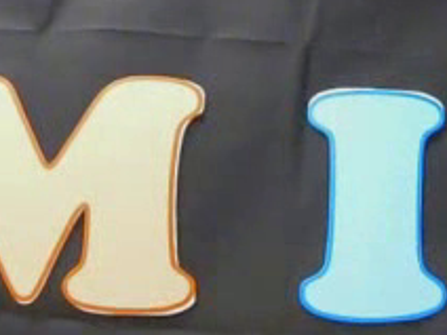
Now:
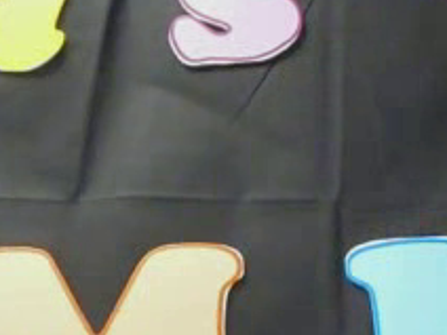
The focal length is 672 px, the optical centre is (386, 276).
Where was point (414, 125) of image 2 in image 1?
out of view
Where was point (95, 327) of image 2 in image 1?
[48, 156]
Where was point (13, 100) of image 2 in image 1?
out of view
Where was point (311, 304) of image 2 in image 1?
[268, 144]
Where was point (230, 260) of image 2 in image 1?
[192, 95]
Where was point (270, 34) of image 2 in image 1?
out of view
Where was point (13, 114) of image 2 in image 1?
out of view
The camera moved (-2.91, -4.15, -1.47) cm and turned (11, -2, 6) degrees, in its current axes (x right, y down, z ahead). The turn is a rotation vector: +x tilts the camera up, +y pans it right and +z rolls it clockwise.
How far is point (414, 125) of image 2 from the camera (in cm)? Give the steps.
Same point in image 1: out of view, so can't triangulate
Estimated depth ~ 86.7 cm
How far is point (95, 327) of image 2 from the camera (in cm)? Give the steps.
Same point in image 1: (48, 156)
Lens distortion: too large to triangulate
Estimated depth ~ 71.9 cm
